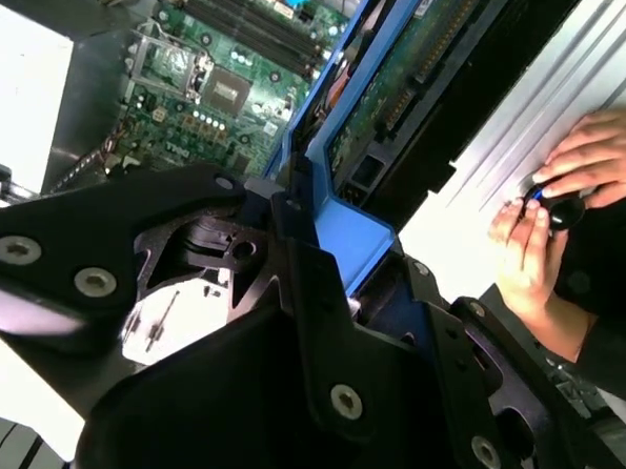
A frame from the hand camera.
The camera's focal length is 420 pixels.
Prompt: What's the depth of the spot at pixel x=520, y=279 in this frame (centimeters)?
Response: 50.4 cm or so.

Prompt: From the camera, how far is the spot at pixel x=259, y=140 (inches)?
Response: The depth is 17.8 in.

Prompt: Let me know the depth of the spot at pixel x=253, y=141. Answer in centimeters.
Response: About 45.2 cm from the camera.

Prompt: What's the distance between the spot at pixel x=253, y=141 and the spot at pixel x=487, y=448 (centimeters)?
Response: Just about 41.5 cm.

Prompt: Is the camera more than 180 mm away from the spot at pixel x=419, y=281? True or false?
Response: False

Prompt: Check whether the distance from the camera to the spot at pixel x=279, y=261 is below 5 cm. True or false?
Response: False

